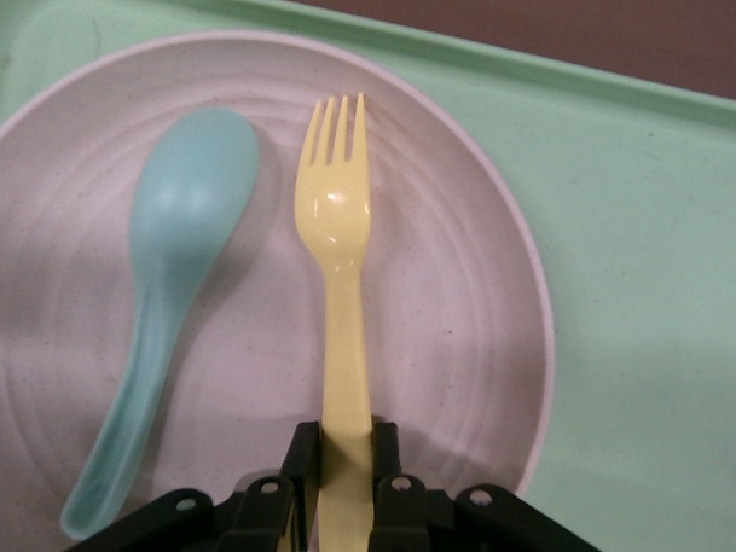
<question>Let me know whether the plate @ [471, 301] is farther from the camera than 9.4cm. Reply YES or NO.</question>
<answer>YES</answer>
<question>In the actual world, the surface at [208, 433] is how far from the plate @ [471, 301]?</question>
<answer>approx. 10.2cm</answer>
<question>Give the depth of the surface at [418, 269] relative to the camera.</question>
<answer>approx. 15.9cm</answer>
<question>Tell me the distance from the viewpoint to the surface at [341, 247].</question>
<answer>approx. 15.0cm</answer>
